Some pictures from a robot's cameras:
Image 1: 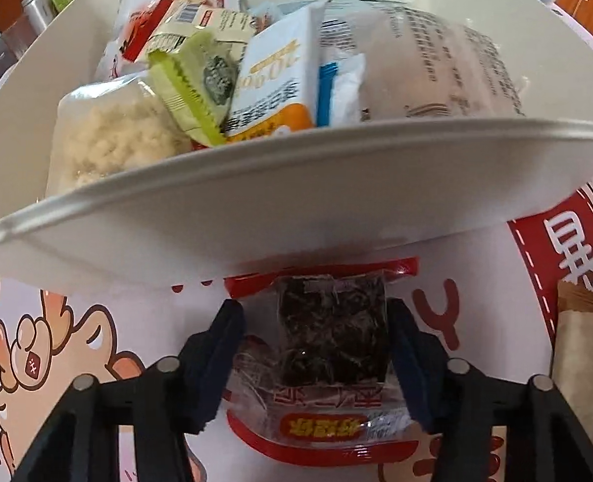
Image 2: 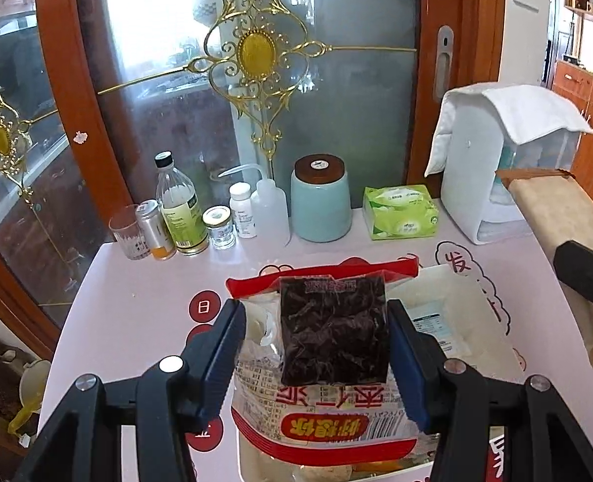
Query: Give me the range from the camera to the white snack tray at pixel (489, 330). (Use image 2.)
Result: 31.2 cm.
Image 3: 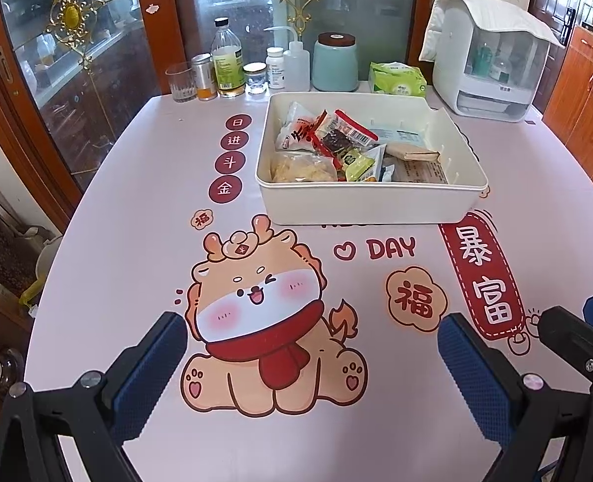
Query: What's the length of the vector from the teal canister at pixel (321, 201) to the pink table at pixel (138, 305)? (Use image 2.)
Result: 36.3 cm.
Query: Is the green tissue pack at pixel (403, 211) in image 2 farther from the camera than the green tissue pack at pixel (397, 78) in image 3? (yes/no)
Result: No.
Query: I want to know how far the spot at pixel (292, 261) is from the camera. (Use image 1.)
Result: 12.2 cm.
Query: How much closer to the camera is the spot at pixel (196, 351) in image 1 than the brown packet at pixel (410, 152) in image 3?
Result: 32.2 cm.
